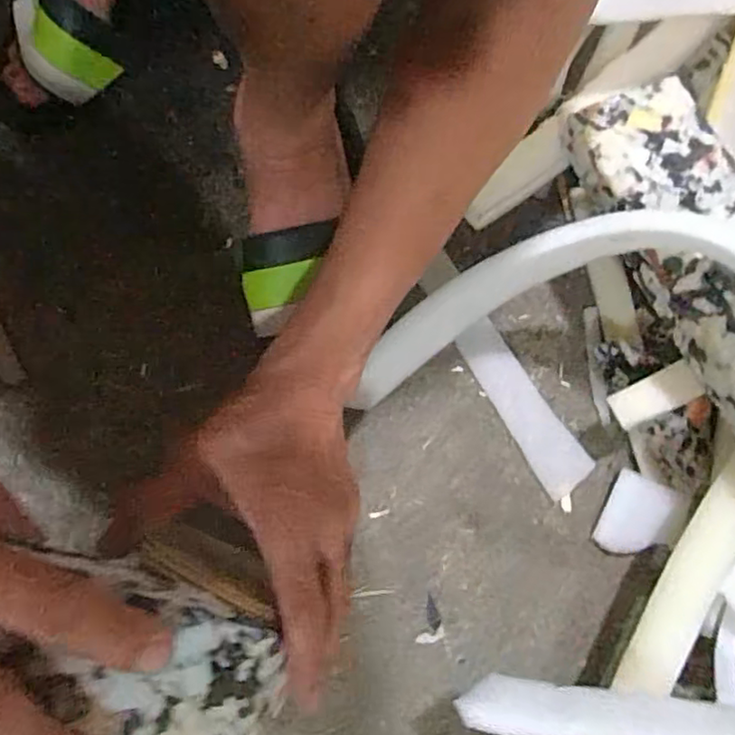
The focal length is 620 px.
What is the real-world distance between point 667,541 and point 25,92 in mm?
602

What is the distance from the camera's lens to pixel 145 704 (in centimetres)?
22.2

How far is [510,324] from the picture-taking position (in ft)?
1.591

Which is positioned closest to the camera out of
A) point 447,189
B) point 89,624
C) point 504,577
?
point 89,624

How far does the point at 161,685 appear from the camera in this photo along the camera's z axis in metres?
0.225

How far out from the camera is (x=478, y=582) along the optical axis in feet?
1.410

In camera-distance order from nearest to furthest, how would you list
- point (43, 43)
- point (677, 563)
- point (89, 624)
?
1. point (89, 624)
2. point (677, 563)
3. point (43, 43)

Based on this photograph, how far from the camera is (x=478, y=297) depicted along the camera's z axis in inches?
15.96

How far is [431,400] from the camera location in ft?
1.528

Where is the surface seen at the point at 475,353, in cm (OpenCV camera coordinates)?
(8.2, -1.0, 46.9)

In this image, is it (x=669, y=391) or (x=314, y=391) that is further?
(x=669, y=391)

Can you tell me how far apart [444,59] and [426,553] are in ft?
1.024

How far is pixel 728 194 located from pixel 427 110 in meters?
0.208

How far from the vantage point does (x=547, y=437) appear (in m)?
0.454

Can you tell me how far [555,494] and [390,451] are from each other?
4.84 inches

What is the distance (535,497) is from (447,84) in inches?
11.36

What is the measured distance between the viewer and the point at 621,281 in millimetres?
483

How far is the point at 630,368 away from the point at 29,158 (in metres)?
0.510

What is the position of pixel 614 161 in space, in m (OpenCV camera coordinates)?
(0.152, -0.127, 0.384)

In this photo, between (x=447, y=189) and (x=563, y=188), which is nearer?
(x=447, y=189)

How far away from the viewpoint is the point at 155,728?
224mm

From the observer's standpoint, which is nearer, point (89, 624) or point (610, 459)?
point (89, 624)

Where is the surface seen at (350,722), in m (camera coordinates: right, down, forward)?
(-0.011, 0.236, 0.407)
